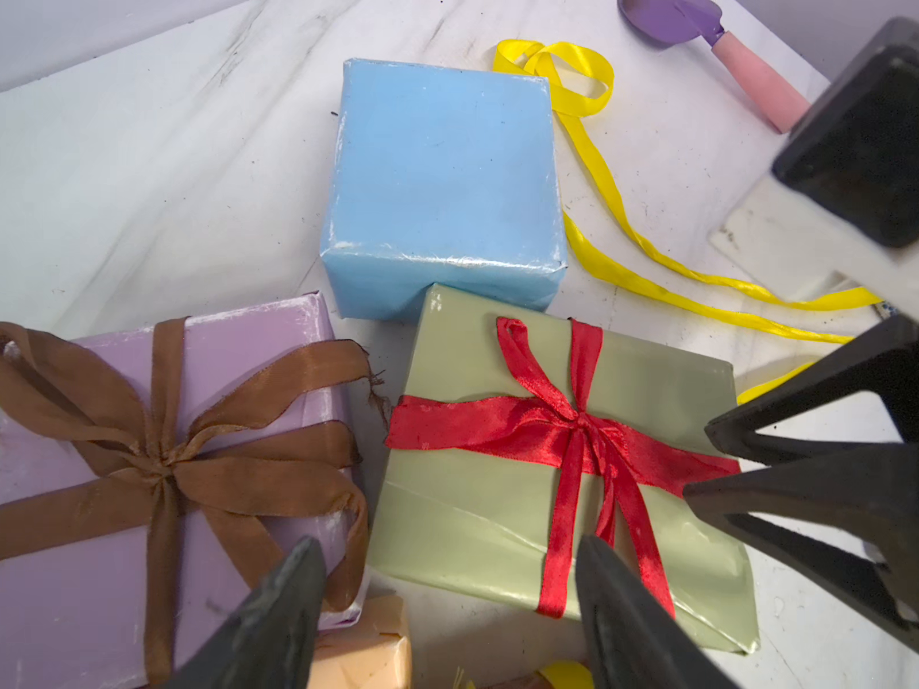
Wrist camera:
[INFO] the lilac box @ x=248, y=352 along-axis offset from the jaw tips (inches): 3.7
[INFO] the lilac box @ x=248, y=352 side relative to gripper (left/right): left
